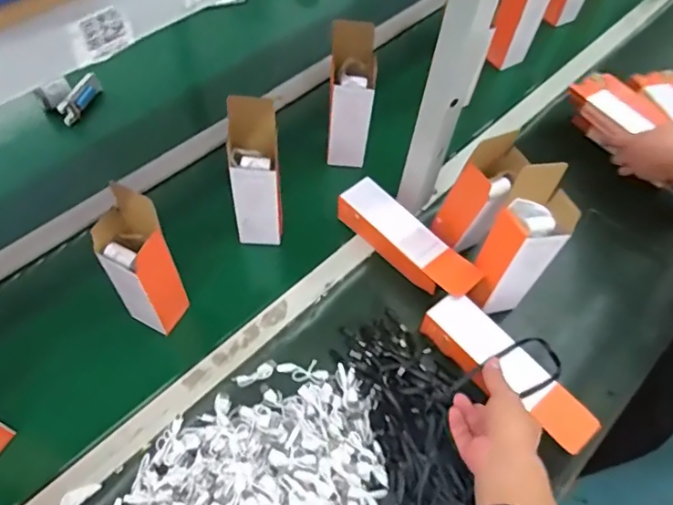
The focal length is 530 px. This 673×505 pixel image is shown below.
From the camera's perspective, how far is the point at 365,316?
77.7 cm

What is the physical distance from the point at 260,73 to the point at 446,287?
0.647 meters

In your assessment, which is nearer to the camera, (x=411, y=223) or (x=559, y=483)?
(x=559, y=483)

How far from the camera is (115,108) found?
103.9cm

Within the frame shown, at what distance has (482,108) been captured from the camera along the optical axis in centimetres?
115.2

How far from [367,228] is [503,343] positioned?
0.863ft

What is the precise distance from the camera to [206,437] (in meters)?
0.646

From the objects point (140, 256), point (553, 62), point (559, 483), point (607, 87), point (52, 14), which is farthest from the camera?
point (553, 62)

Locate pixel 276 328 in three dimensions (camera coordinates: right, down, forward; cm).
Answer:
(-8.6, 11.0, 76.4)

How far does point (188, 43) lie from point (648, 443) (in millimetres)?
1271

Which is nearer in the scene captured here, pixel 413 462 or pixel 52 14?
pixel 52 14

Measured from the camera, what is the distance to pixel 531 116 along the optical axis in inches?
39.49

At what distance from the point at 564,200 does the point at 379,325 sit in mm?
302

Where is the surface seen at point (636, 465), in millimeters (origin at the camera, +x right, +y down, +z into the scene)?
(779, 553, 1373)

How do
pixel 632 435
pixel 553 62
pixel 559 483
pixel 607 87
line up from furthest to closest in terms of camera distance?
1. pixel 553 62
2. pixel 632 435
3. pixel 607 87
4. pixel 559 483

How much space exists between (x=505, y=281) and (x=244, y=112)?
0.412 m

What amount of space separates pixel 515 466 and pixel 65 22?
1.611 ft

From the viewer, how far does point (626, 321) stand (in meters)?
0.770

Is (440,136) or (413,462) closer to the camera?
(413,462)

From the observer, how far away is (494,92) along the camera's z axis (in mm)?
1140

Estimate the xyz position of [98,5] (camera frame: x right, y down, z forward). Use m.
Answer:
(-0.135, -0.141, 0.301)

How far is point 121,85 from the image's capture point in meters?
1.070

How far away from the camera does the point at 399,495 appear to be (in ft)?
2.156
